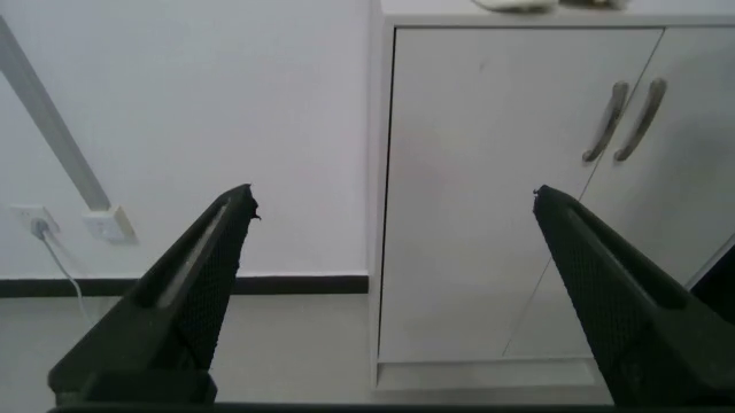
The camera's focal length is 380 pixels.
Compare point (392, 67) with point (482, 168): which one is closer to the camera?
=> point (392, 67)
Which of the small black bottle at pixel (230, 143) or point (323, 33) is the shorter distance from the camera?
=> Not visible.
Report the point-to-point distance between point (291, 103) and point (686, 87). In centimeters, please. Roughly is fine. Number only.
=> 59
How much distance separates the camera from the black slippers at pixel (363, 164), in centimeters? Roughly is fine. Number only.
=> Can't see any black slippers.
